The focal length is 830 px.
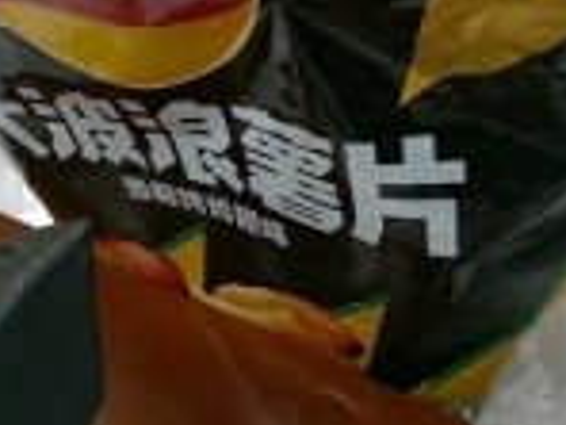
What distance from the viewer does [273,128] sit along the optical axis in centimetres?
14.1

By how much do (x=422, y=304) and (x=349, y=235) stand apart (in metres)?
0.020

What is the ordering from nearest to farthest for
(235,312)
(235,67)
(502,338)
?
(235,67) < (502,338) < (235,312)

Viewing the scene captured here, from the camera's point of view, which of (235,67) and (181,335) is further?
(181,335)

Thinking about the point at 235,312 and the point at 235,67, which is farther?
the point at 235,312

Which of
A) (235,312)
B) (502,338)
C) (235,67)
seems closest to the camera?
(235,67)

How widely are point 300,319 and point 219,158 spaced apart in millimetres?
44

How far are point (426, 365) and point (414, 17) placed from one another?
3.38 inches

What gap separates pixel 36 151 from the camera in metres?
0.183

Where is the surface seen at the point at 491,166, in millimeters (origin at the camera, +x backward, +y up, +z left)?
(-129, 7, -33)

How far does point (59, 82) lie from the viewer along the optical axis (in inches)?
6.21

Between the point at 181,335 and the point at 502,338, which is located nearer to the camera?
the point at 502,338

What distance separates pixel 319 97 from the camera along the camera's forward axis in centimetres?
13.0

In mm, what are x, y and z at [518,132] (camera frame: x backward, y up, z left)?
(-122, 12, -35)

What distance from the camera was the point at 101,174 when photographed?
0.590 feet

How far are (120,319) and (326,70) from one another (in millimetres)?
99

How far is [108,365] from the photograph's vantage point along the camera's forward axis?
19.0 cm

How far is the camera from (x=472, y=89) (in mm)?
117

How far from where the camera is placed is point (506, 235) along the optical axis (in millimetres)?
141

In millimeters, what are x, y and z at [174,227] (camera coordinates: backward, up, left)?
(-185, -3, 23)

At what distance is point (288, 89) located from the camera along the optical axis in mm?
132

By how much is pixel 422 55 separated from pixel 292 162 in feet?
0.125
